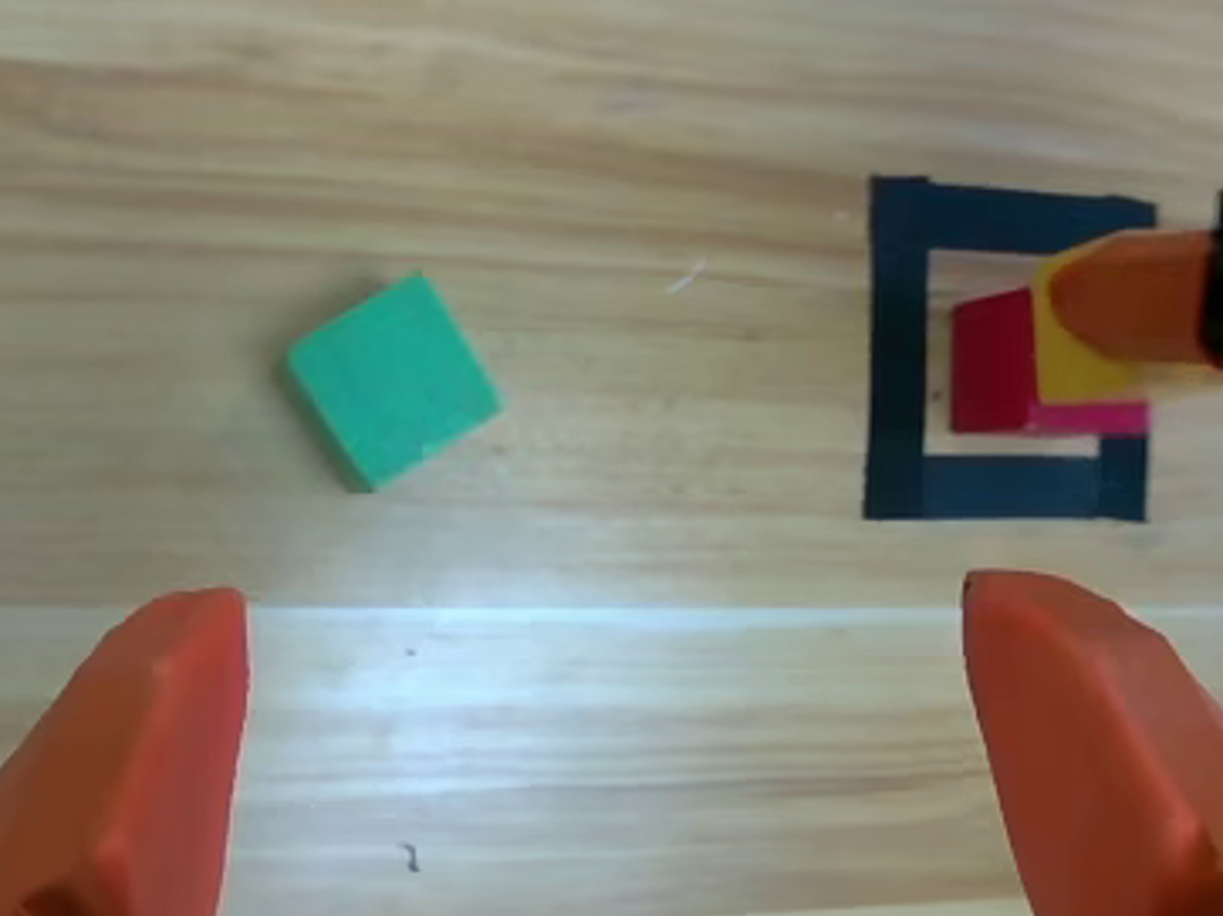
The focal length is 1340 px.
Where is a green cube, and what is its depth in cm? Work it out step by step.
Position in the image: (390, 380)
Edge pixels: (312, 430), (463, 336)
Apparent span = √((463 − 312)² + (430 − 336)²) = 178 px
Actual span ≈ 4.4 cm
Distance from the camera = focal length × actual span / apparent span = 1340 × 4.4 / 178 = 33.1 cm
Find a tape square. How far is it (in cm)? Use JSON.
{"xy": [903, 380], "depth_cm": 40.3}
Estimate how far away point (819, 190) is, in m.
0.39
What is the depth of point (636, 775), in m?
0.39
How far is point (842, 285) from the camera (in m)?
0.40
